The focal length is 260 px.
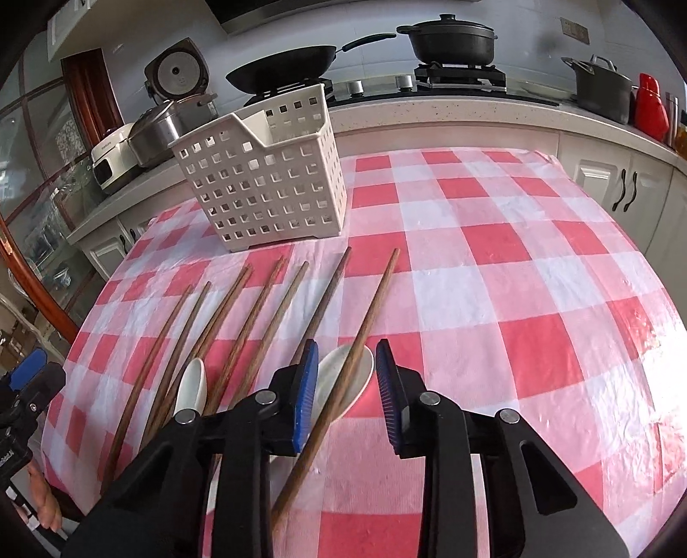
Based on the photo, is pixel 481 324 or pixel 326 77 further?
pixel 326 77

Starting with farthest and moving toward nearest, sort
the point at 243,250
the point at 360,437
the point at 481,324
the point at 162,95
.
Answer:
the point at 162,95, the point at 243,250, the point at 481,324, the point at 360,437

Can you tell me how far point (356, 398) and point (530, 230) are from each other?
0.749 ft

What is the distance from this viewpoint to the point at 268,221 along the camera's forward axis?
10.08 inches

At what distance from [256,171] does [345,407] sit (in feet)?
0.668

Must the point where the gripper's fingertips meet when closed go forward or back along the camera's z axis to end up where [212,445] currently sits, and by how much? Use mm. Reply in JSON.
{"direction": "back", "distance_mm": 67}

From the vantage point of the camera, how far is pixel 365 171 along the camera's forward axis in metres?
0.372

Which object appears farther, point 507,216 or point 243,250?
point 243,250

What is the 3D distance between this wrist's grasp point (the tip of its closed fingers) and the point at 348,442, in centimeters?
5.2

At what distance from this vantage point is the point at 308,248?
0.857 feet

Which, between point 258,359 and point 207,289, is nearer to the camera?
point 258,359

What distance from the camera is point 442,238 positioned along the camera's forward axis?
23.2 centimetres

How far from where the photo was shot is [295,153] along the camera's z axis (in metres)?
0.201

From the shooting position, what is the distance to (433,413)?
70 mm

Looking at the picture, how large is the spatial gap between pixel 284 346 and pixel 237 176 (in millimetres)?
159

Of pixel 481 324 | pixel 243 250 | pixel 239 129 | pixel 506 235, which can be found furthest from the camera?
pixel 243 250

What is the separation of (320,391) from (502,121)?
484 millimetres

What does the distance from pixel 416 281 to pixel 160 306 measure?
27.5 centimetres

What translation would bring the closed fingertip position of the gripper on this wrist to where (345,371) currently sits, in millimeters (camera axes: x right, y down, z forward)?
(-1, 14, 18)

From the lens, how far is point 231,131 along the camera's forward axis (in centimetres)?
18.4

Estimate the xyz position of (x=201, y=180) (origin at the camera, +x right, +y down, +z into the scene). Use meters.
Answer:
(-0.143, -0.103, 0.221)

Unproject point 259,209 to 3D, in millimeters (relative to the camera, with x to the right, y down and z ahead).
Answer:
(-85, -74, 245)

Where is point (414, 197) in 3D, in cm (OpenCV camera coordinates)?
(8.2, -10.2, 29.3)

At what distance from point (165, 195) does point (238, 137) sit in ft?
1.480

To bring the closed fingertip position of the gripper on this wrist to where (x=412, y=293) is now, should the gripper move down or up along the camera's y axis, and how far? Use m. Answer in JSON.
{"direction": "up", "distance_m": 0.029}

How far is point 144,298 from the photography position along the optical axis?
0.895 ft

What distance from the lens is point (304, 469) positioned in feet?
0.391
